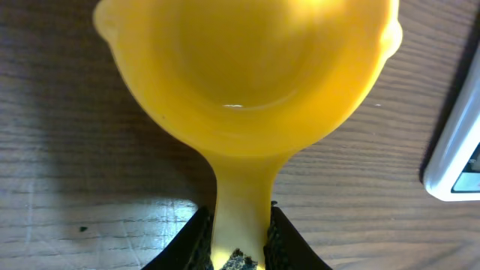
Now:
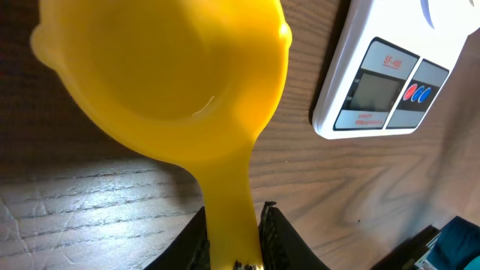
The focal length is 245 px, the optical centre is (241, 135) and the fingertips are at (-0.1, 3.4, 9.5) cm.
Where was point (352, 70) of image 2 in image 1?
[477, 132]
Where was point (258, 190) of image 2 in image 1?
[361, 245]
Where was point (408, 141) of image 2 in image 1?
out of view
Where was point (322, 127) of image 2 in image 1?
[437, 187]
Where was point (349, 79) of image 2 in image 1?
[473, 141]
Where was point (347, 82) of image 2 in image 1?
[470, 144]
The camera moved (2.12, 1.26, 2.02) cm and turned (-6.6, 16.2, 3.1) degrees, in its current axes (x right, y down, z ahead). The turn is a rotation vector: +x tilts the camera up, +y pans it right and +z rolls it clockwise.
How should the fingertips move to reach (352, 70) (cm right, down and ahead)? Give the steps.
Same point in image 1: (477, 132)
Lens distortion: small
Without the rotation = (477, 132) rotated by (6.6, -16.2, -3.1) degrees = (370, 98)
Parallax in y = 98 - 70 = 28 px
Pixels from centre = 98 - 135 = -37 px
Depth = (focal length · move down - pixels from centre · move ahead) / parallax = (245 · 1.26 - (-37) · 2.02) / 28 = (308.7 - (-74.74)) / 28 = 383.44 / 28 = 13.7 cm
Right of the camera = (x - centre x) · depth / focal length = (352 - 241) · 13.7 / 245 = 6.2 cm
Down from the camera = (y - centre y) · depth / focal length = (70 - 135) · 13.7 / 245 = -3.6 cm
Offset = (right, down, depth) - fingertips = (6.2, -3.6, 13.7) - (-0.1, 3.4, 9.5) = (6.3, -7.0, 4.2) cm
Between the fingers? no
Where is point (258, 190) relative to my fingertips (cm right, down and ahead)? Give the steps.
Same point in image 1: (361, 245)
Lens distortion: small
Without the rotation = (361, 245) rotated by (6.6, -16.2, -3.1) degrees = (285, 201)
Parallax in x = 285 - 258 = 27 px
Pixels from centre = 285 - 241 = 44 px
Depth = (focal length · move right - pixels from centre · move ahead) / parallax = (245 · 2.12 - 44 · 2.02) / 27 = (519.4 - 88.88) / 27 = 430.52 / 27 = 15.9 cm
Right of the camera = (x - centre x) · depth / focal length = (258 - 241) · 15.9 / 245 = 1.1 cm
Down from the camera = (y - centre y) · depth / focal length = (190 - 135) · 15.9 / 245 = 3.6 cm
Offset = (right, down, depth) - fingertips = (1.1, 3.6, 15.9) - (-0.1, 3.4, 9.5) = (1.2, 0.2, 6.4) cm
Between the fingers? no
